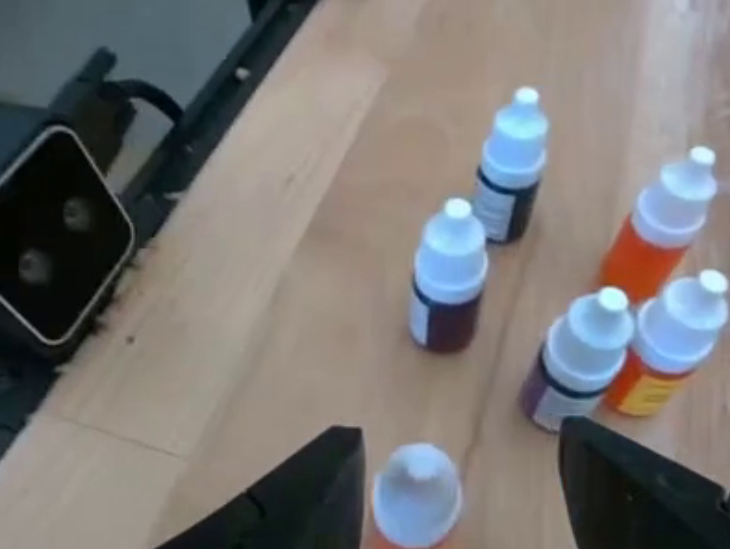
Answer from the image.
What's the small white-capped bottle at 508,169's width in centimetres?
About 1.7 cm.
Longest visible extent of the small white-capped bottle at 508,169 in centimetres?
I make the small white-capped bottle at 508,169 about 4.7 cm.
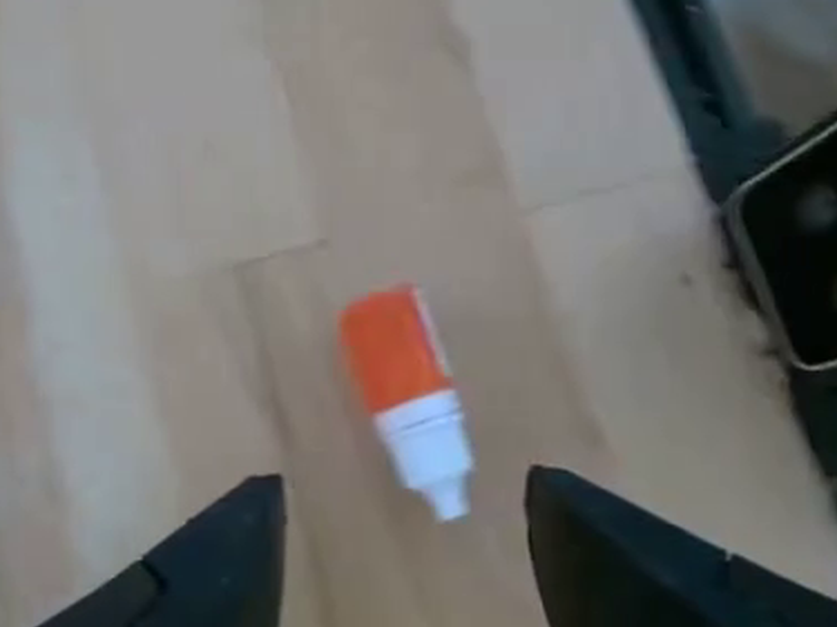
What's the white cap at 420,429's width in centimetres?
About 1.6 cm.
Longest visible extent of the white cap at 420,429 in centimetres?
I make the white cap at 420,429 about 2.7 cm.
